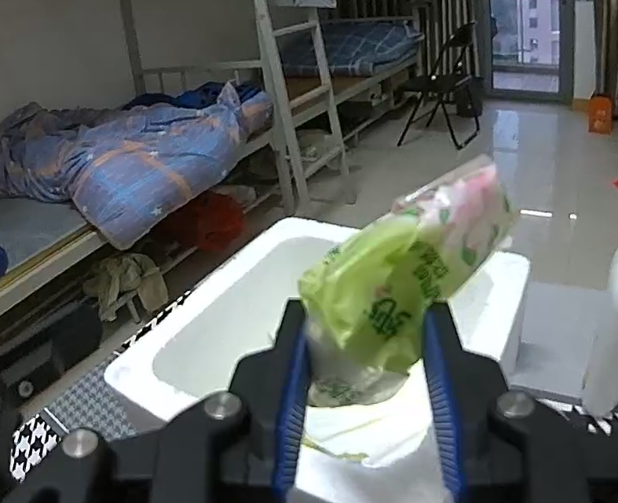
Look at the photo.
farther from lens, pixel (326,232) or pixel (418,226) = pixel (326,232)
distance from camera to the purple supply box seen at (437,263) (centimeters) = No purple supply box visible
camera-to-pixel (155,53) distance (centimeters) = 238.5
white foam box pixel = (210,348)
